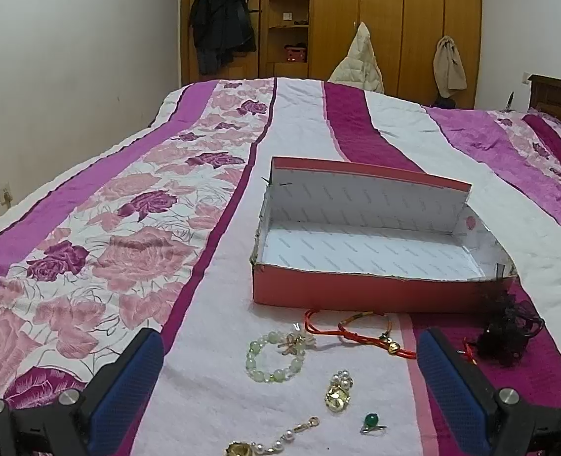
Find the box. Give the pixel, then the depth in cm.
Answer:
(371, 291), 25.1 cm

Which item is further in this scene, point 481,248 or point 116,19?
point 116,19

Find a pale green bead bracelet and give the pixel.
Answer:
(274, 357)

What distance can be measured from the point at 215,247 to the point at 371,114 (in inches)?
39.40

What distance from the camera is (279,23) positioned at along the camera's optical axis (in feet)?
8.435

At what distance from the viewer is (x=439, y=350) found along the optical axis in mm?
85

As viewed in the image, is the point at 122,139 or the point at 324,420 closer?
the point at 324,420

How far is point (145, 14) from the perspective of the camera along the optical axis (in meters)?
2.005

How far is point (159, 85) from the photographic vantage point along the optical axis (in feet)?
8.401

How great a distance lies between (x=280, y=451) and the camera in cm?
15.5

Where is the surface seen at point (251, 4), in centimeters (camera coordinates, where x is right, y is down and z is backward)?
(-31.2, -230.2, -249.1)

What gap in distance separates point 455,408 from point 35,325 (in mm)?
335

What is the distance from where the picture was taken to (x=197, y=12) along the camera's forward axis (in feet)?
8.169

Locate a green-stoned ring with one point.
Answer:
(372, 422)

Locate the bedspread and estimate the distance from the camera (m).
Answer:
(213, 398), 0.187 m

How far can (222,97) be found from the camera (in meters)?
1.139

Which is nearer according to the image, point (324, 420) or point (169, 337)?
point (324, 420)

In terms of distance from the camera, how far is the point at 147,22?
2.082m

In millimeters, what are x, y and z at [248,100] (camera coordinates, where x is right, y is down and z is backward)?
(-126, -502, -1117)

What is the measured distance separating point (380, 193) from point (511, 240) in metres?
0.244

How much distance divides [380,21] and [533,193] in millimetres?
2259
